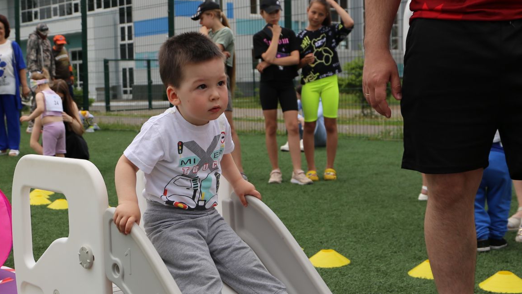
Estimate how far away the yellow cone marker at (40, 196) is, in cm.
584.0
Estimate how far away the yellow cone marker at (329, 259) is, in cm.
371.3
